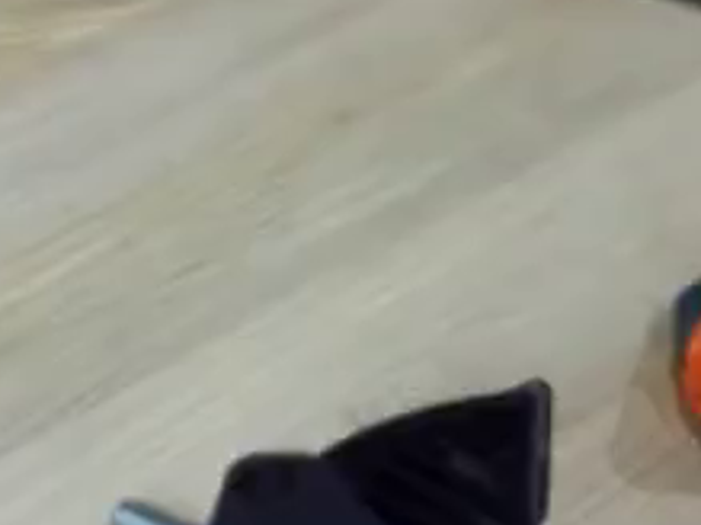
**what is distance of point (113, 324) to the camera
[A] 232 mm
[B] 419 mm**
[B]

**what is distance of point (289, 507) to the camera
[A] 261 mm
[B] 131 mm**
[B]

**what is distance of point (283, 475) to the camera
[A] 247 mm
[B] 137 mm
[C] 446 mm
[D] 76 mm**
[B]

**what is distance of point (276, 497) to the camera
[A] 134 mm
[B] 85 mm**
[A]

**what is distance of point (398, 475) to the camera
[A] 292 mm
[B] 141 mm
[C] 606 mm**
[B]

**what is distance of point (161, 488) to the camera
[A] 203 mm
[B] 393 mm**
[B]

